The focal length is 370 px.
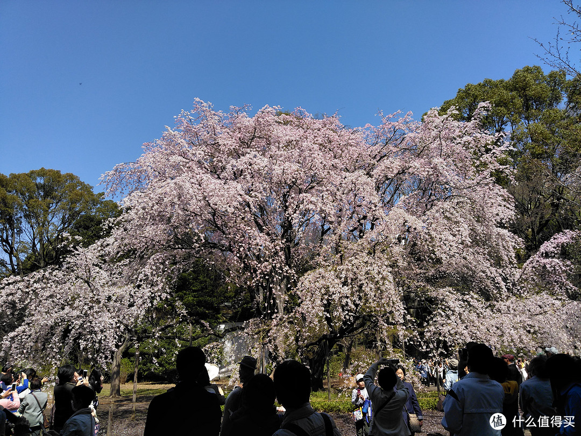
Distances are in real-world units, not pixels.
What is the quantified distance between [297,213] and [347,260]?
2278 millimetres

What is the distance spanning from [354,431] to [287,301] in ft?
15.7

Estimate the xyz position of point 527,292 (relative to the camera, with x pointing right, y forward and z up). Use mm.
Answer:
(8399, 12945, -2622)

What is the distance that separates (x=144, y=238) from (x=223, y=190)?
129 inches

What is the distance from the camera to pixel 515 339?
10.6m

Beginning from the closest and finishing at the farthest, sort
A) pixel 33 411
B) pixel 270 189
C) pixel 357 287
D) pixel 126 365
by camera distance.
pixel 33 411
pixel 357 287
pixel 270 189
pixel 126 365

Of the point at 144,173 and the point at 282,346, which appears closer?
the point at 282,346

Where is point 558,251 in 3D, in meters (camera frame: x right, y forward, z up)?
(10.55, 14.40, -1.33)

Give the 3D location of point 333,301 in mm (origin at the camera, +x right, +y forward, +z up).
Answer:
(1253, 10703, -2451)

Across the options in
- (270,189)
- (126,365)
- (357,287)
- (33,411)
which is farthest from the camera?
(126,365)

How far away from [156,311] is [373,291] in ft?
43.1

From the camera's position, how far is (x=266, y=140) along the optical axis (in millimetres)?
14023

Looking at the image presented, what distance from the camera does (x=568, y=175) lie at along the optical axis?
45.7 ft

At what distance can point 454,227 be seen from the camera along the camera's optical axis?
463 inches

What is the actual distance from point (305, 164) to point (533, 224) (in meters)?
13.4

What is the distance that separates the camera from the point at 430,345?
444 inches

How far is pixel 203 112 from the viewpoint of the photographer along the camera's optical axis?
1371cm

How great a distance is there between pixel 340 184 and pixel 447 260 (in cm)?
432

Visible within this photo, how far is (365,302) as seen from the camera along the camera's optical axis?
34.6 feet

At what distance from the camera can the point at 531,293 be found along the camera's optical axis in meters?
12.7

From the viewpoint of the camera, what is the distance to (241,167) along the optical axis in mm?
11766

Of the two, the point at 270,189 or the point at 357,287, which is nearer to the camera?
the point at 357,287
